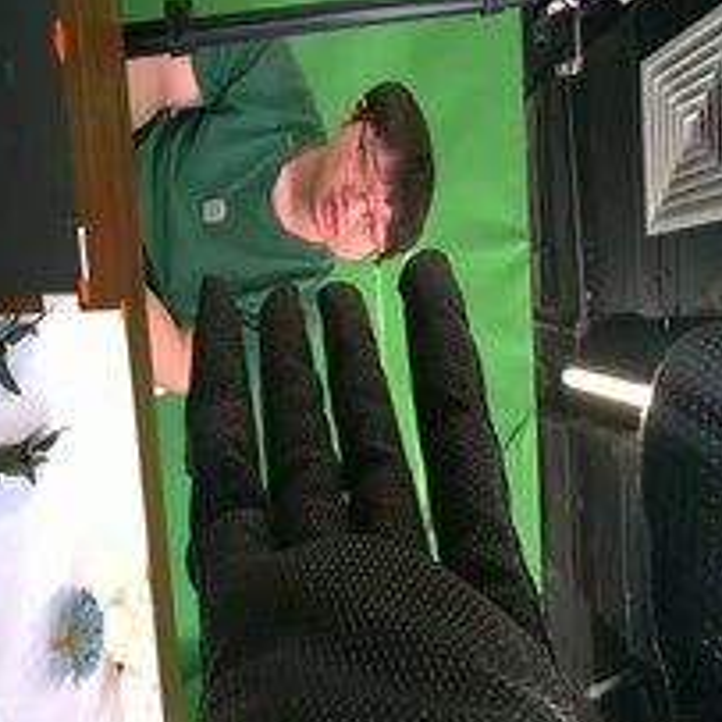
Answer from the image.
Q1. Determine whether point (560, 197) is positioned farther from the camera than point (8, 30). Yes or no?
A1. Yes.

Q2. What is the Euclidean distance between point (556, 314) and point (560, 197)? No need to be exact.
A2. 0.4 metres.

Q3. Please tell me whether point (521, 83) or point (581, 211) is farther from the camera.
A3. Point (581, 211).

